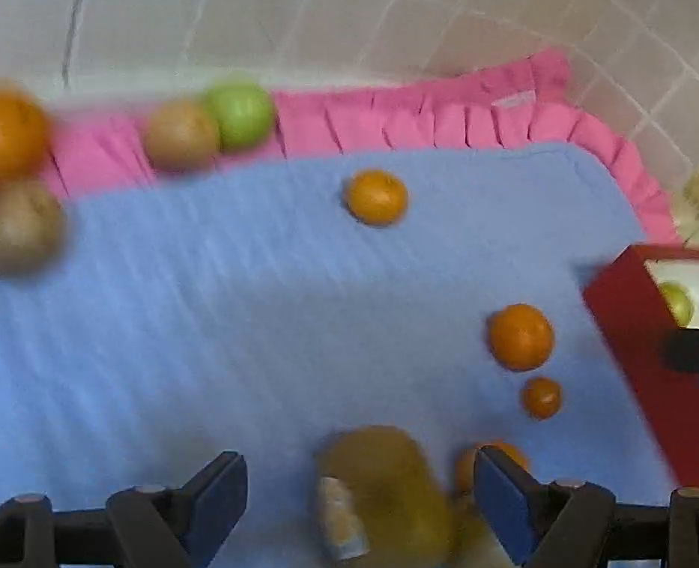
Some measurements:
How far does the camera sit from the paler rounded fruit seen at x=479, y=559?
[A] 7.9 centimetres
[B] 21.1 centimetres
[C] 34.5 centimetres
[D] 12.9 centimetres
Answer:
[B] 21.1 centimetres
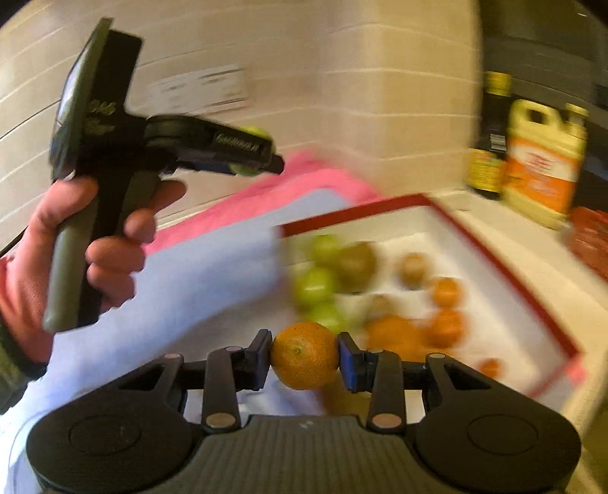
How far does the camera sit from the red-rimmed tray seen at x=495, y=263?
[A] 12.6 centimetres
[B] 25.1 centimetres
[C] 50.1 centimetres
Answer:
[B] 25.1 centimetres
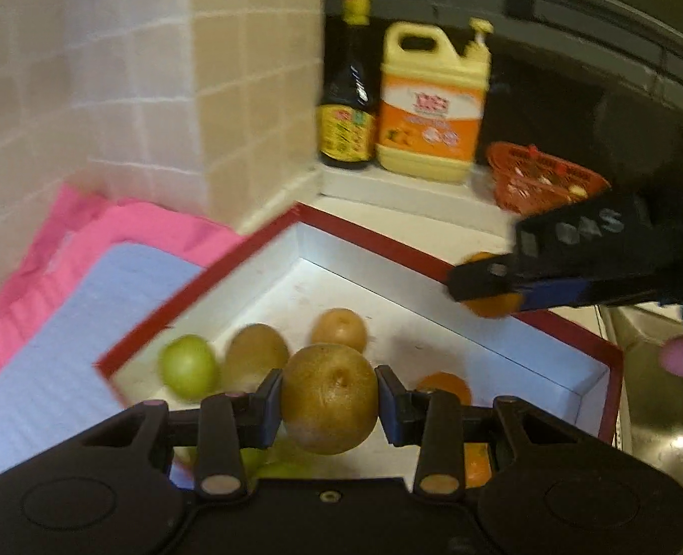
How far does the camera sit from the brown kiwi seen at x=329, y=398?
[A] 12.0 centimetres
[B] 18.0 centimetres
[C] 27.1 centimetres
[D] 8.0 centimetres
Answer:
[A] 12.0 centimetres
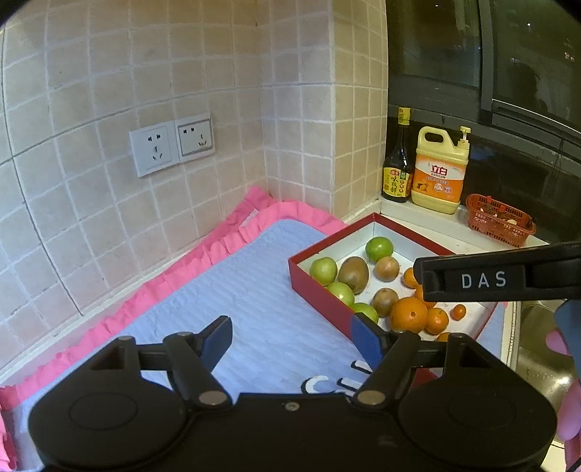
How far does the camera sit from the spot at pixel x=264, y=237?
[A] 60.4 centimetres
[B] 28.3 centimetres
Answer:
[A] 60.4 centimetres
